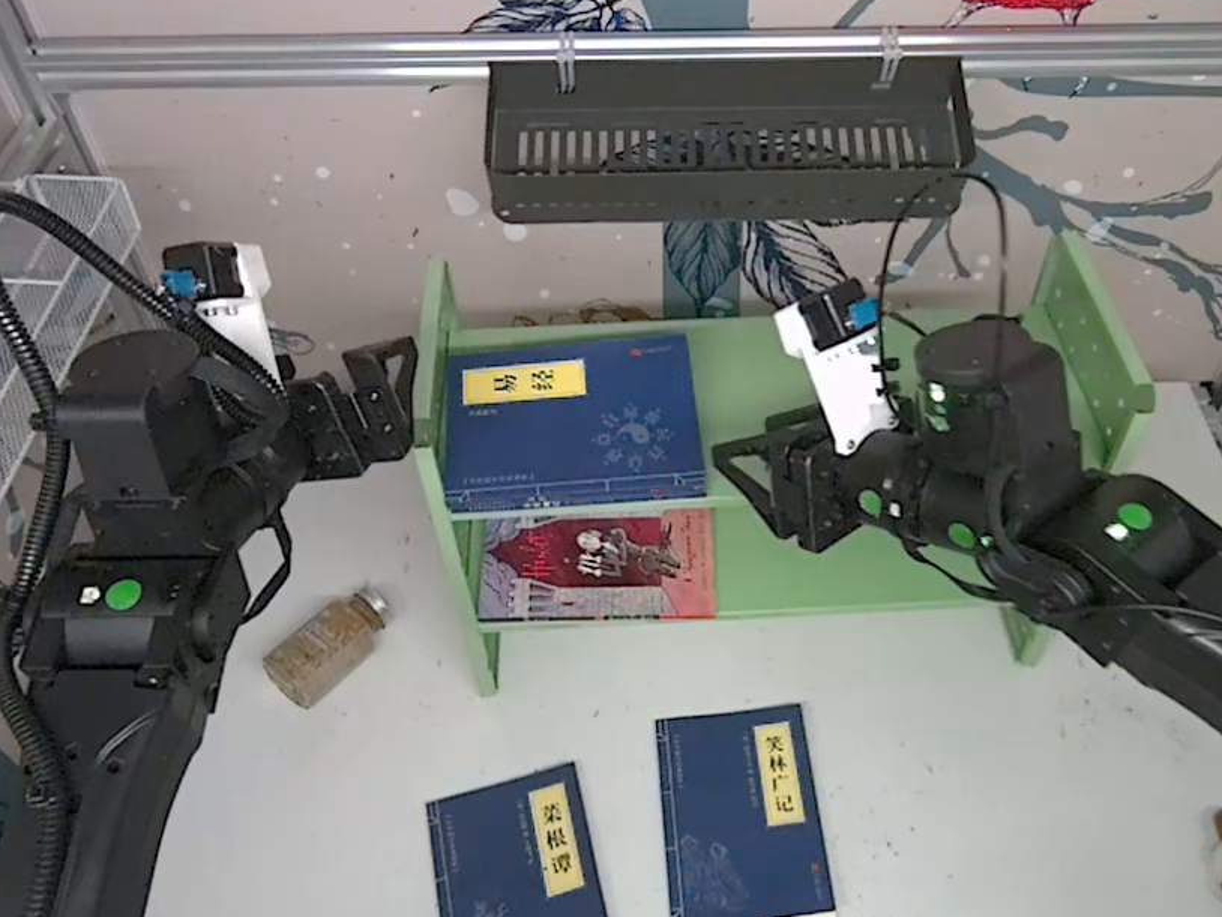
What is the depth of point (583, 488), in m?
0.77
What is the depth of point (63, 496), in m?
0.51
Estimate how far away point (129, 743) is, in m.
0.46
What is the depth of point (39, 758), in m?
0.44
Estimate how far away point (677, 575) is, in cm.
91.5
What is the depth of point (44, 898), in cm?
41.3
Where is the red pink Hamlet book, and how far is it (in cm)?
(562, 566), 92.5 cm
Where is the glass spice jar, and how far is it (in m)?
(305, 664), 0.959 m
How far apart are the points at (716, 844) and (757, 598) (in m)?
0.20
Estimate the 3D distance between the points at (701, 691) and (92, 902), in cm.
62.4
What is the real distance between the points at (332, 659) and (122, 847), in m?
0.53
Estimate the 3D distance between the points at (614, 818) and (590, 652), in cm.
16.3
